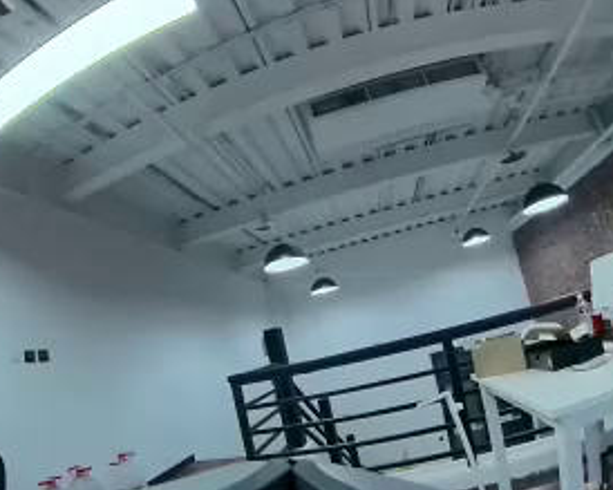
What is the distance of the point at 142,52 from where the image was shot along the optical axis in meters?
1.91

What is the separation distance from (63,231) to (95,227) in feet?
1.25

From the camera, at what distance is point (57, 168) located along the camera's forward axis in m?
2.52

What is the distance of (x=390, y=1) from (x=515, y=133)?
1936 millimetres

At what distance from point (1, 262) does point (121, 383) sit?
4.829 feet

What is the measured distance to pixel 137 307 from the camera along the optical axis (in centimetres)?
318.6

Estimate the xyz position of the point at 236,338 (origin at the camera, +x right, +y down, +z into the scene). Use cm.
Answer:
(-109.4, 143.9, 500.1)

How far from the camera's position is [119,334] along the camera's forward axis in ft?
9.29

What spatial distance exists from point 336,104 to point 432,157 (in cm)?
178.9

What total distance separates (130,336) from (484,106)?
3.87 metres

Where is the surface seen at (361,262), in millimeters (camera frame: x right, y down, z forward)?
(967, 305, 5921)

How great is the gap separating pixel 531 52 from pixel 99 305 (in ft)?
14.59

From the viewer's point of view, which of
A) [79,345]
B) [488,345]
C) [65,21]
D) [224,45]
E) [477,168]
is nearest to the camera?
[488,345]

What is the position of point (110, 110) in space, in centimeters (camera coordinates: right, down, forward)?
(-143.9, -103.5, 227.1)

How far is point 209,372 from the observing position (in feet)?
13.32

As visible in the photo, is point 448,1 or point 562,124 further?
point 562,124

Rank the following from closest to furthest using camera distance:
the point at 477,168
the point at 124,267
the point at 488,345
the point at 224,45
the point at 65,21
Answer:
the point at 488,345 < the point at 65,21 < the point at 224,45 < the point at 124,267 < the point at 477,168

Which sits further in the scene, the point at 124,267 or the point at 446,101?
the point at 124,267

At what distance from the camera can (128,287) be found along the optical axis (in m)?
3.13

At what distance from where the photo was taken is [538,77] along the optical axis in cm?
263.3

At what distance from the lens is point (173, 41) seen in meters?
1.91

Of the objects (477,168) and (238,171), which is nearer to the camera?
(238,171)

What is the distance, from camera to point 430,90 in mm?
2458
